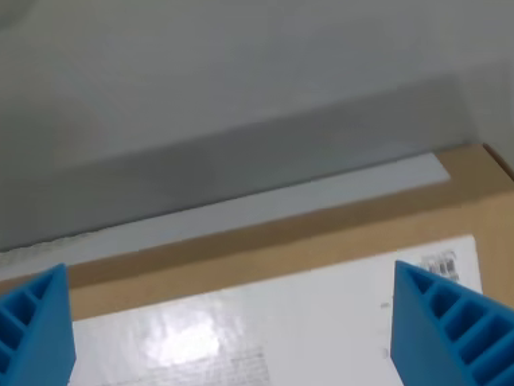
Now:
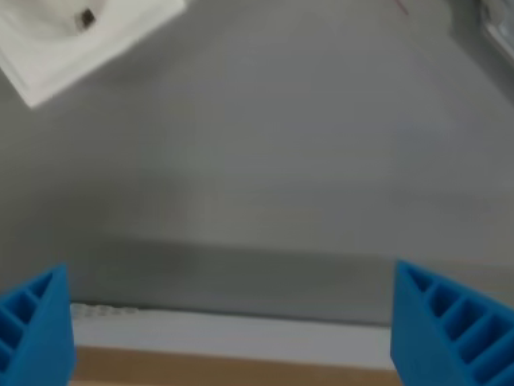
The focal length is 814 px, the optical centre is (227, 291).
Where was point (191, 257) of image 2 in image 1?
[119, 169]
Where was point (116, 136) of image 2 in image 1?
[12, 80]
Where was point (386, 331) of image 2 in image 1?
[317, 181]
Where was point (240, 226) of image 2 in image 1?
[150, 126]
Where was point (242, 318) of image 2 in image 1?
[184, 210]
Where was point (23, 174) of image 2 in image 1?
out of view
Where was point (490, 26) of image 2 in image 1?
out of view
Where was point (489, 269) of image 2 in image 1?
[392, 91]
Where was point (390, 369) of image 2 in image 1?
[316, 209]
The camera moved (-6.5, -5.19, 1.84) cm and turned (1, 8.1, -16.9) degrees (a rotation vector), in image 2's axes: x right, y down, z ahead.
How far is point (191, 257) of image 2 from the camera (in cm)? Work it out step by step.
Match in image 1: (119, 169)
Lens distortion: small
Corrected for the turn = (119, 169) rotated by (-1, -8.1, 16.9) degrees = (41, 137)
Shift in x = 41 - 191 = -150 px
Pixels from centre = 41 - 227 = -186 px
Depth = (focal length · move right - pixels from centre · move ahead) / shift = (814 · (-6.5) - (-186) · 1.84) / (-150) = (-5291 - (-342.24)) / (-150) = -4948.76 / (-150) = 33.0 cm
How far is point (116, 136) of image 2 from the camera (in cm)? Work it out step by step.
Match in image 1: (12, 80)
Lens distortion: small
Corrected for the turn = (12, 80) rotated by (-1, -8.1, 16.9) degrees = (-41, 14)
Shift in x = -41 - 116 = -157 px
Pixels from centre = -41 - 227 = -268 px
Depth = (focal length · move right - pixels from centre · move ahead) / shift = (814 · (-6.5) - (-268) · 1.84) / (-157) = (-5291 - (-493.12)) / (-157) = -4797.88 / (-157) = 30.6 cm
